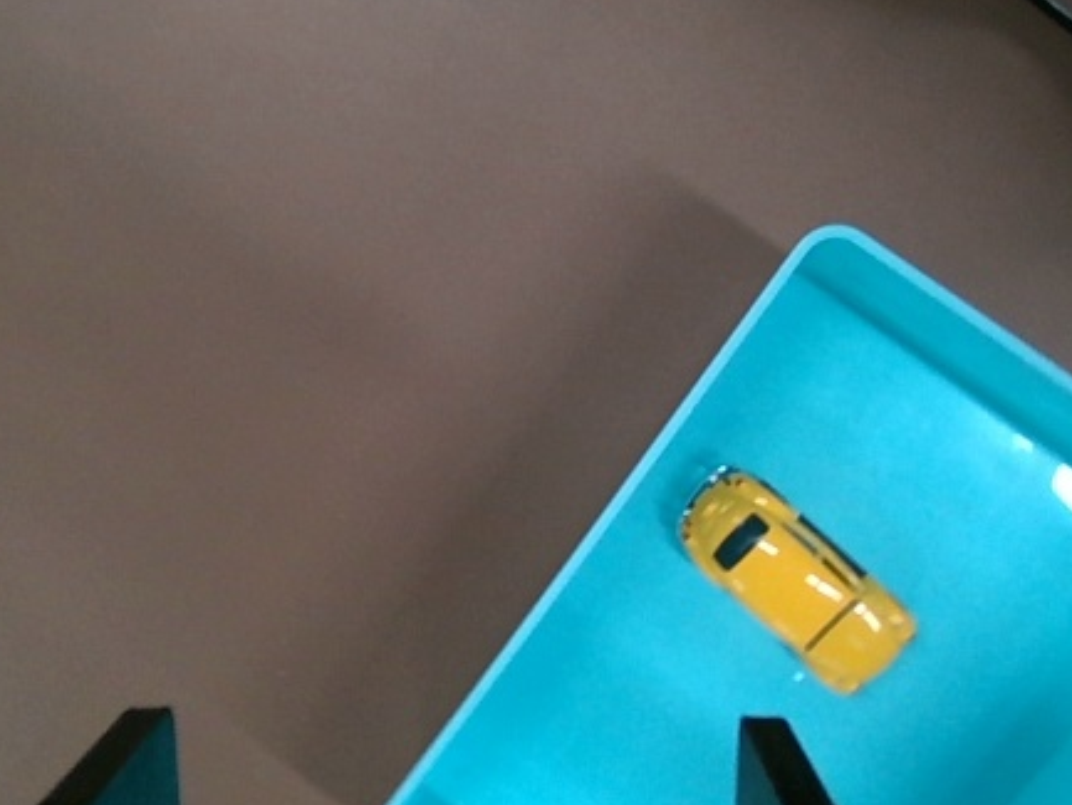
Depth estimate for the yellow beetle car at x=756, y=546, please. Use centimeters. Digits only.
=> 39.2
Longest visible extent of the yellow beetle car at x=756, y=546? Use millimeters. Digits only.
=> 105
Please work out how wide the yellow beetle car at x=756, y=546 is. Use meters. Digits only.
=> 0.044
